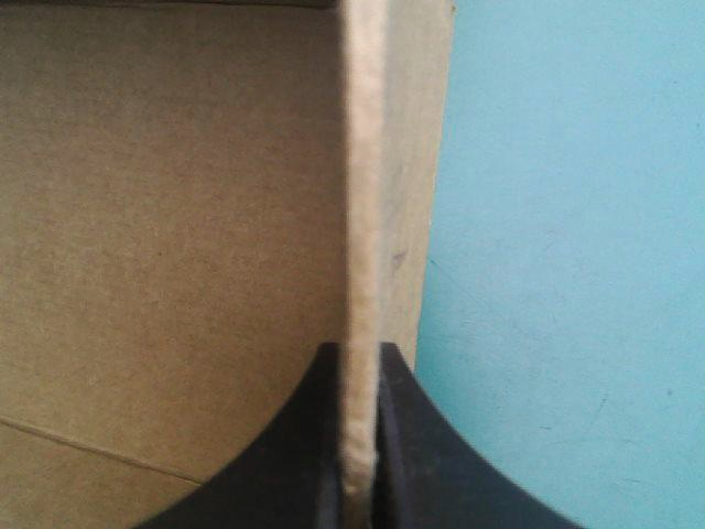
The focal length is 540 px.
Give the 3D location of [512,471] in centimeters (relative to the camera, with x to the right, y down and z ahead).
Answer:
(9.4, 13.6, 32.1)

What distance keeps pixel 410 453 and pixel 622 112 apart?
0.347 meters

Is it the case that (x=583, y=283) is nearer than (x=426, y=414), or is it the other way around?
(x=426, y=414)

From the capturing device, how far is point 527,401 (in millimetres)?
328

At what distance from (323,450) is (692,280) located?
1.074ft

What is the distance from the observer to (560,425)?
0.322 meters

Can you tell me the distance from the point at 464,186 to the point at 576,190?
0.070m

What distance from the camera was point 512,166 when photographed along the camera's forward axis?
0.363m

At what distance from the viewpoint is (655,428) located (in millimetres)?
315

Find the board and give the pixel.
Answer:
[166, 220]

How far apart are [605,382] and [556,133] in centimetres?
16.0

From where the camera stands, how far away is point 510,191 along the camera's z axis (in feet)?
1.179

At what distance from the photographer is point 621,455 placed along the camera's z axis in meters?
0.314

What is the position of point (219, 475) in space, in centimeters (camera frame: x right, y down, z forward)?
(-1.7, 3.0, 7.1)

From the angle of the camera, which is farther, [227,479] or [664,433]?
[664,433]

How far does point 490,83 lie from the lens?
0.378 m

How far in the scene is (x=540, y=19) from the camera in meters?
0.381
